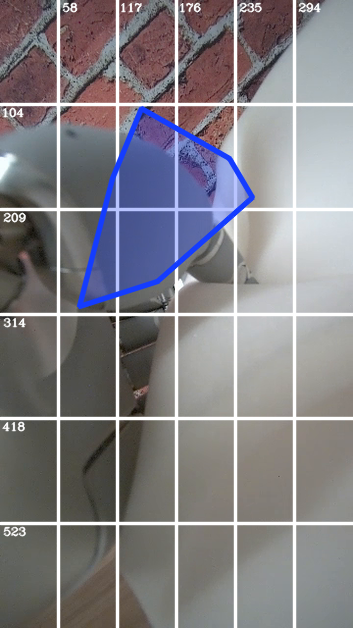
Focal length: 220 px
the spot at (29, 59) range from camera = 28.1 cm
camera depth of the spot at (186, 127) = 31.8 cm
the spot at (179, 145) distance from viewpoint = 32.3 cm
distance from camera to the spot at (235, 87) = 31.4 cm
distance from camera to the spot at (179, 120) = 31.5 cm
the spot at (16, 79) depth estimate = 28.4 cm
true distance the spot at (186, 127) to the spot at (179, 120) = 1.2 cm
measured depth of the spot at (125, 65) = 29.3 cm
